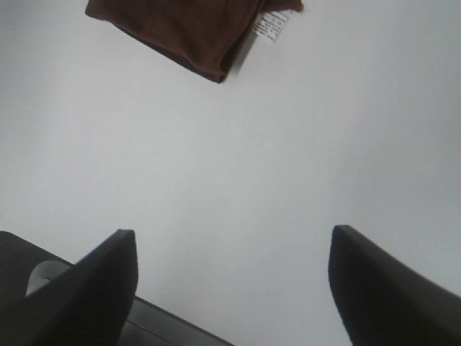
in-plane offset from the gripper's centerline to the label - right: 4.0 cm and up: 7.0 cm
